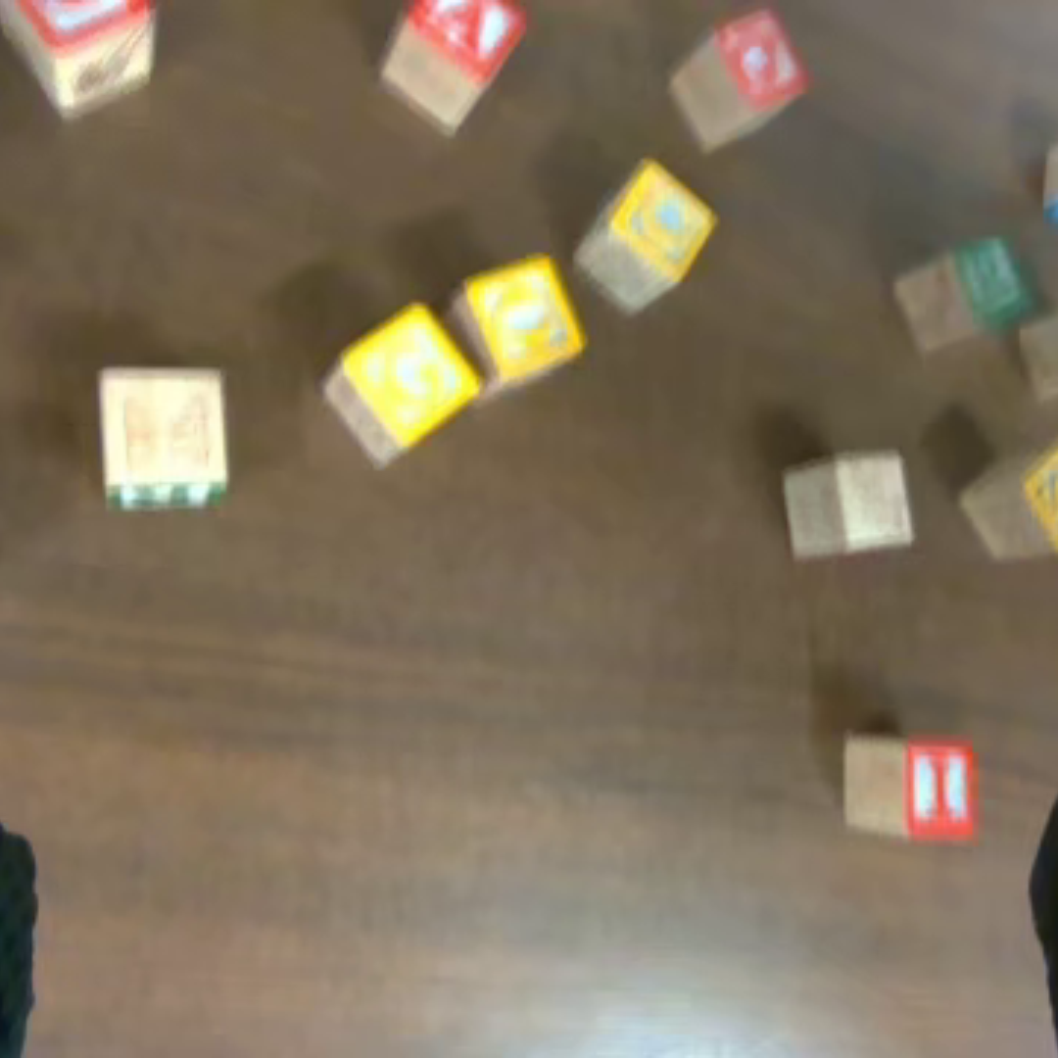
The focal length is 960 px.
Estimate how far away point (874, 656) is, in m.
0.358
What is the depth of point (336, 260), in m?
0.302
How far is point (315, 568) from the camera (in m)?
0.287
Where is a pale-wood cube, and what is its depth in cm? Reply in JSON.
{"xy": [844, 495], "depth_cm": 32.5}
